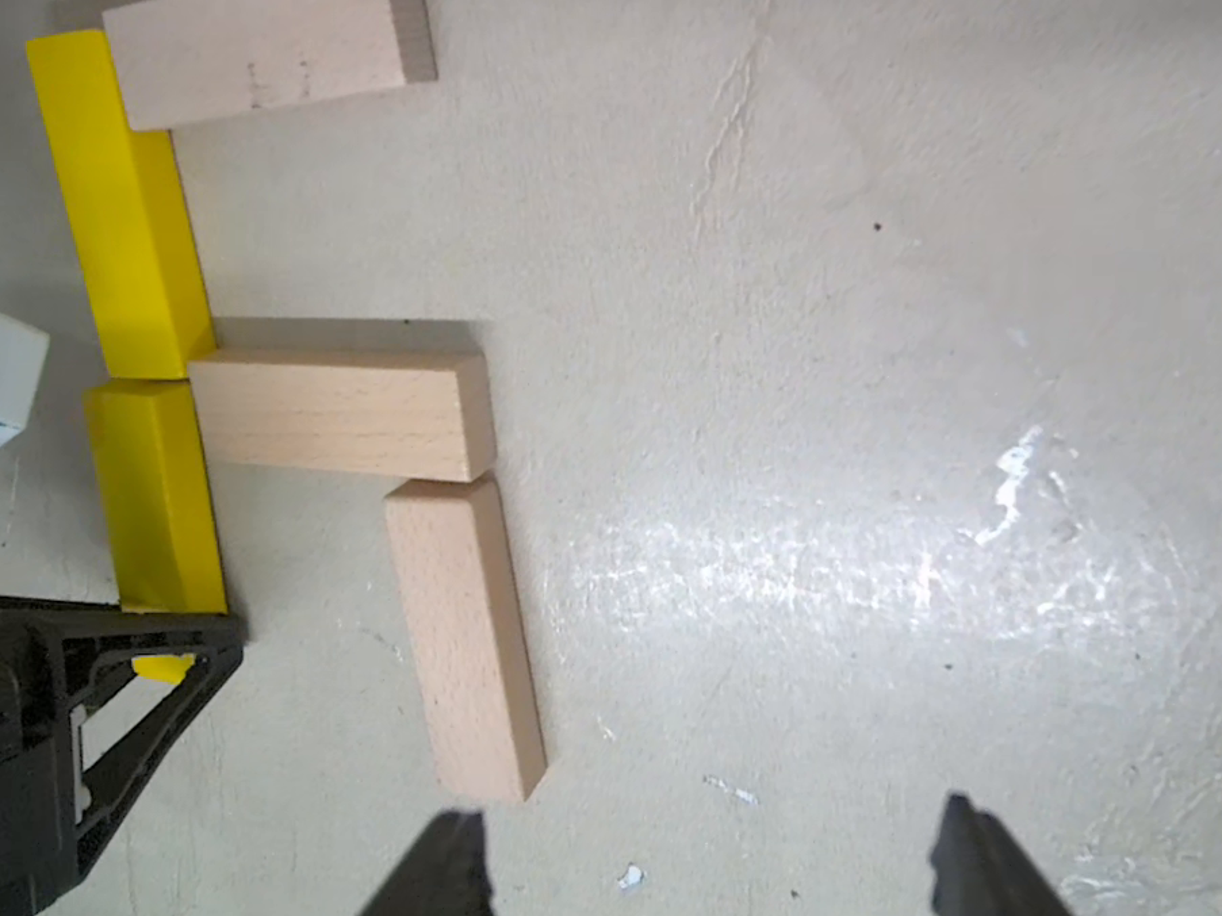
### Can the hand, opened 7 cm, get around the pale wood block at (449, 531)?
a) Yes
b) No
a) Yes

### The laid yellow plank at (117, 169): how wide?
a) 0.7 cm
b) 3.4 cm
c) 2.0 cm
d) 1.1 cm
b) 3.4 cm

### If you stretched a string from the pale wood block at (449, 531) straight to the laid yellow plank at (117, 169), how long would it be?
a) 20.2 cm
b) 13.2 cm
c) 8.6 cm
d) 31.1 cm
b) 13.2 cm

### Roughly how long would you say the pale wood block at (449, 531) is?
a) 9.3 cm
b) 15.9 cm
a) 9.3 cm

